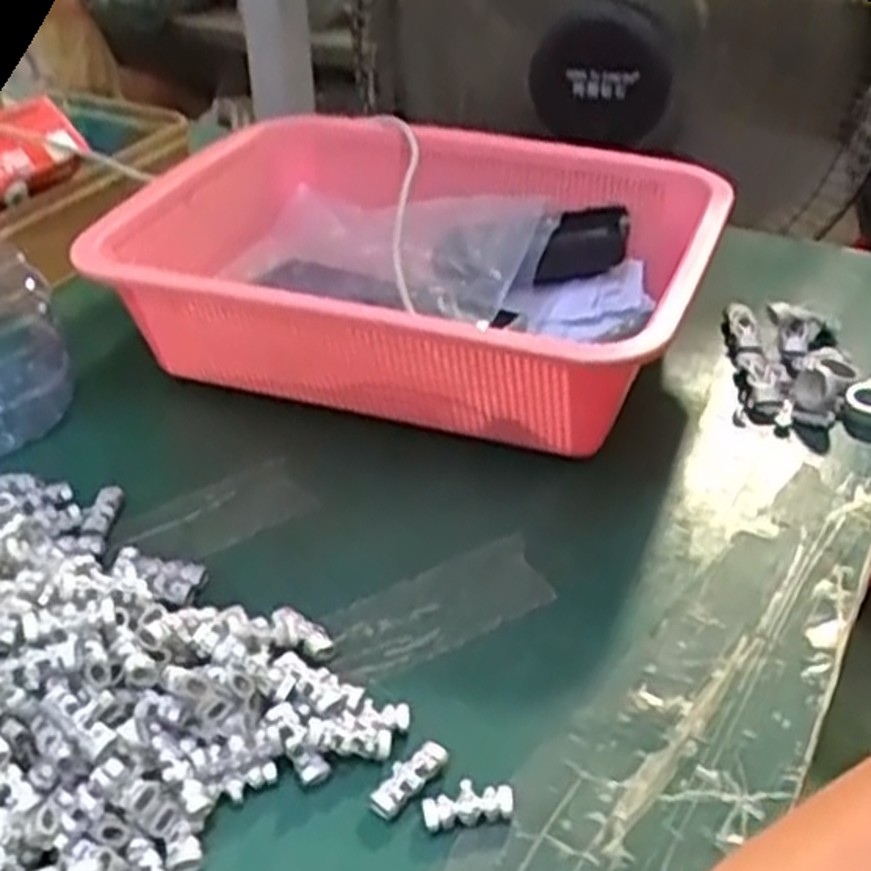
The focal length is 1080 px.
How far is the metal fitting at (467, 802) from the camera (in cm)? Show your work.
Endpoints: (421, 811), (513, 795)
Real span ≈ 3.1 cm
Span in the image = sqrt((513 - 421)^2 + (811 - 795)^2) = 93 px
Distance from the camera = focal length * real span / span in the image = 1080 * 3.1 / 93 = 36.0 cm
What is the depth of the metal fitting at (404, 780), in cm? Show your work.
Endpoints: (373, 811), (441, 745)
Real span ≈ 3.2 cm
Span in the image = sqrt((441 - 373)^2 + (811 - 745)^2) = 95 px
Distance from the camera = focal length * real span / span in the image = 1080 * 3.2 / 95 = 36.4 cm
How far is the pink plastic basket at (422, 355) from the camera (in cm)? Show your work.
Endpoints: (91, 224), (672, 339)
Real span ≈ 31.9 cm
Span in the image = sqrt((672 - 91)^2 + (339 - 224)^2) = 592 px
Distance from the camera = focal length * real span / span in the image = 1080 * 31.9 / 592 = 58.2 cm
